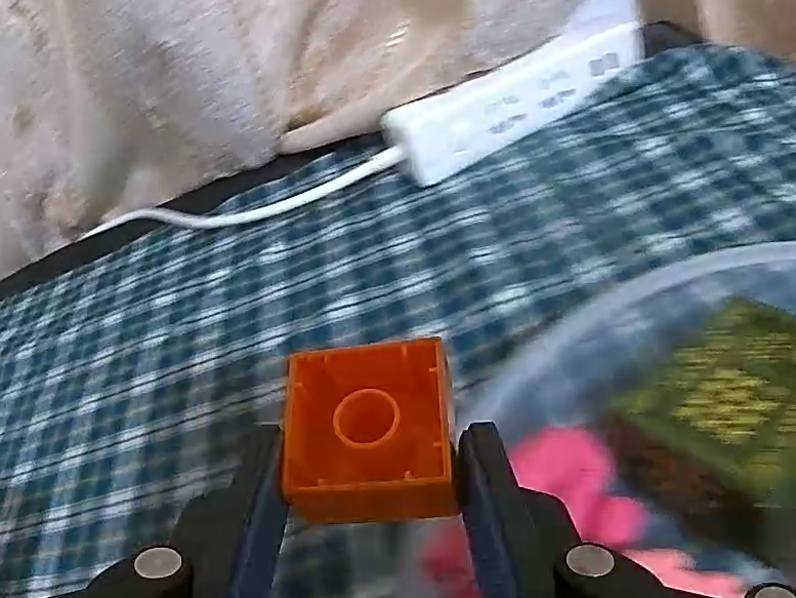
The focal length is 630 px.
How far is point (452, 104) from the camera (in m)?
0.362
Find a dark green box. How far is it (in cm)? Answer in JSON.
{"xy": [737, 433], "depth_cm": 14.2}
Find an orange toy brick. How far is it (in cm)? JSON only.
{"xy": [367, 414], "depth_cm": 11.6}
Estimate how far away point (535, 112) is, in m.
0.384
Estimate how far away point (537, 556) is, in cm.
7.7
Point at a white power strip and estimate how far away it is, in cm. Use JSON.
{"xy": [441, 131], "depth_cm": 36.6}
